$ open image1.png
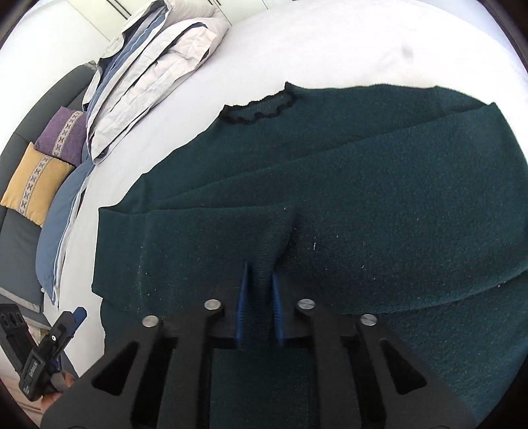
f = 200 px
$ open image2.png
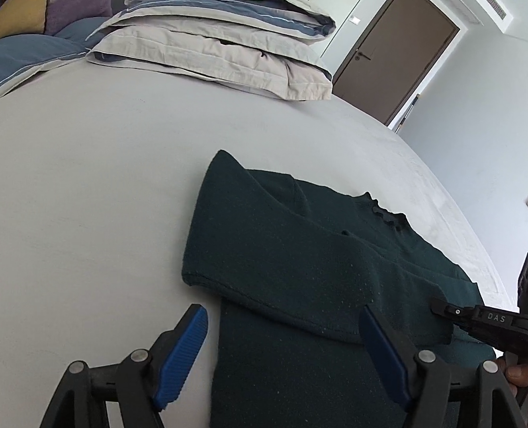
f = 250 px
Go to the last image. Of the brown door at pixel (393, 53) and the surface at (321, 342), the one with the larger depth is the brown door at pixel (393, 53).
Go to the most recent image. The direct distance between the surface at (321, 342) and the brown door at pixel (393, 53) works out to 2.940 metres.
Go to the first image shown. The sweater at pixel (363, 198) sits 0.122 metres from the camera.
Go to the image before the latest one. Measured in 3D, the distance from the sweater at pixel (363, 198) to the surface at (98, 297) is 0.399 metres.
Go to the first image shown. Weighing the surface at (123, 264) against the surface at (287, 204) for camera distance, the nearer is the surface at (287, 204).
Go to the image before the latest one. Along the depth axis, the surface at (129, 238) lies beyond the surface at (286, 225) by 0.094 metres.
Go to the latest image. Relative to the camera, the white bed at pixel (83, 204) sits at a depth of 0.178 metres.
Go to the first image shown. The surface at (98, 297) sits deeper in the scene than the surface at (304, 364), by 0.156 metres.
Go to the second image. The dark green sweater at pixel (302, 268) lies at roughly 0.209 metres from the camera.
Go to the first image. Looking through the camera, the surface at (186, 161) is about 0.244 metres away.
